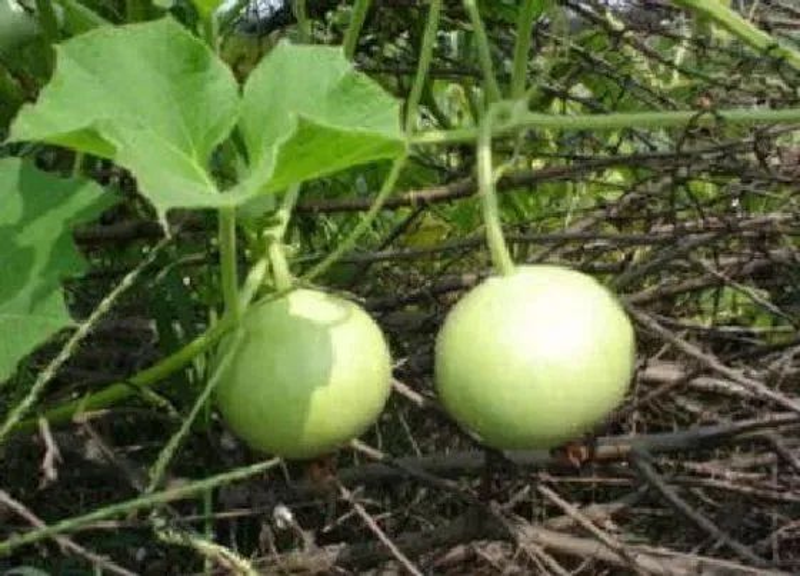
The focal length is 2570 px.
Input: What distance is the round green gourd at 535,358 from the camera at (m)?
Output: 1.52 m.
Input: i wonder if the gourd stem at 490,200 is wider than 0.024 m
Return a boolean.
Output: False
Input: How long is the gourd stem at 490,200 at its longest point (m)?
Output: 0.10 m.
Input: More than 0.21 m wide: is that true of the round green gourd at 535,358? Return a boolean.
Output: False
Input: How far is the green leaf at 140,109 from me, looking through this camera (m)?
Output: 1.47 m.
Input: From the camera, how far is the gourd stem at 490,200 (m)?
Output: 1.57 m.
